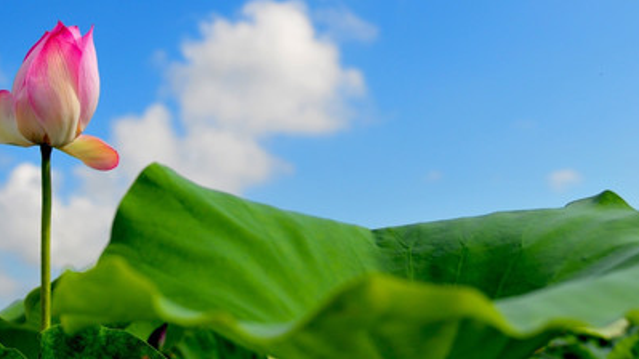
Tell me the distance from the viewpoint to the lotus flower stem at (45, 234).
about 111.1 centimetres
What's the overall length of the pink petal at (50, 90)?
about 10.1 centimetres
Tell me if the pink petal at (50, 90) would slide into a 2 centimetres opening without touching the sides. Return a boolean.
false
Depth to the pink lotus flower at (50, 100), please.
about 116.5 centimetres
